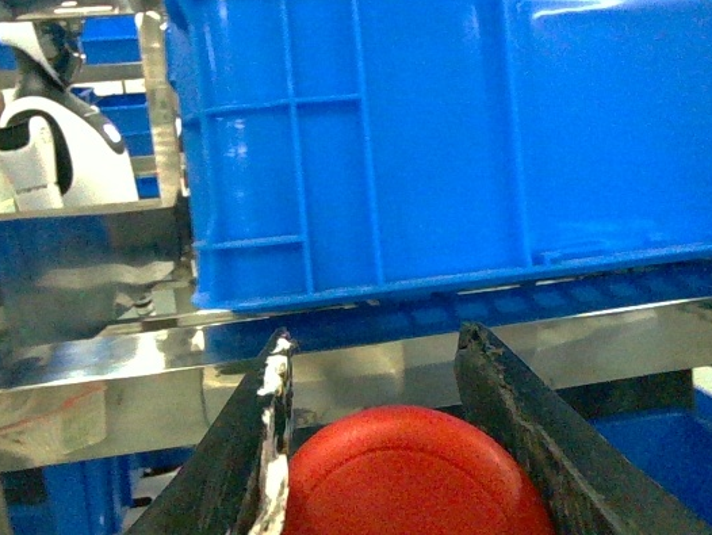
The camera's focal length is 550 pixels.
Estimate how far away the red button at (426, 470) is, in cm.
7.1
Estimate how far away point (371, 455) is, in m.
0.071
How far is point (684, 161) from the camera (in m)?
0.245
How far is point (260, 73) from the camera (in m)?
0.211
